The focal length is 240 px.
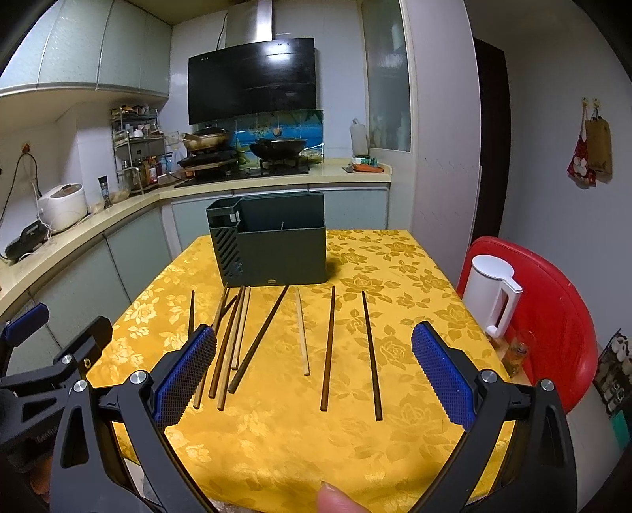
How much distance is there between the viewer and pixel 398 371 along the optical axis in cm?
27.1

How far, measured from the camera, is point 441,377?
7.5cm

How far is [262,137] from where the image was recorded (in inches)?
57.48

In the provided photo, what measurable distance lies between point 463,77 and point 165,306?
3.901 feet

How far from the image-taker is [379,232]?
68.9 cm

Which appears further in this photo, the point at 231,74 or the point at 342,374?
the point at 231,74

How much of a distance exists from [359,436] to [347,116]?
1.66 m

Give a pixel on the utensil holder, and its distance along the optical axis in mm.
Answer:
(273,241), 420 mm

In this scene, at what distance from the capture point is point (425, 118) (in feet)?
2.29

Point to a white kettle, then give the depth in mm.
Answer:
[494,292], 494 mm

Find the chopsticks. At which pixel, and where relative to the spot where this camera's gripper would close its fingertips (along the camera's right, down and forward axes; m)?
[329, 347], offset (0.020, 0.085, 0.188)

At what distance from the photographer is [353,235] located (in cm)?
68.0

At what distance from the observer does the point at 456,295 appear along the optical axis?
398mm

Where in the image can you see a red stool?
(553, 316)

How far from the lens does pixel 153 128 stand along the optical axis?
4.015 ft

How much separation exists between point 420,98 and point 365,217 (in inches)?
24.63

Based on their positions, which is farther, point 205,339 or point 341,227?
point 341,227

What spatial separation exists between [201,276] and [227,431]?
0.37 m

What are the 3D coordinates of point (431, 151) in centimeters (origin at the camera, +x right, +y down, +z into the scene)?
(43.0, -39.4, 75.4)

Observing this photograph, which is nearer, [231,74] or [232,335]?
[232,335]

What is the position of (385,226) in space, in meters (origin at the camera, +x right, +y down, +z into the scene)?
(0.361, -0.165, 1.175)
